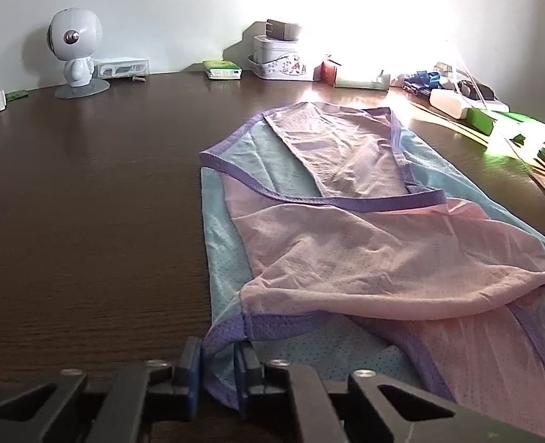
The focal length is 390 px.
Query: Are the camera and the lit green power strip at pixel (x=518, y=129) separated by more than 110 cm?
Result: no
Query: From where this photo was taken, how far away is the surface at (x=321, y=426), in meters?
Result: Approximately 0.067 m.
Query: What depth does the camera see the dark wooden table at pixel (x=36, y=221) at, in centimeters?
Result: Maybe 24.6 cm.
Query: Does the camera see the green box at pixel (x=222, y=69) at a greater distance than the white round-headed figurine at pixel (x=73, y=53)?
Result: yes
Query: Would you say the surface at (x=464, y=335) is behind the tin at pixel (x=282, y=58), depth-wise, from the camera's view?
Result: no
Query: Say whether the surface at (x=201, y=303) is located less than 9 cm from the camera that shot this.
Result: no
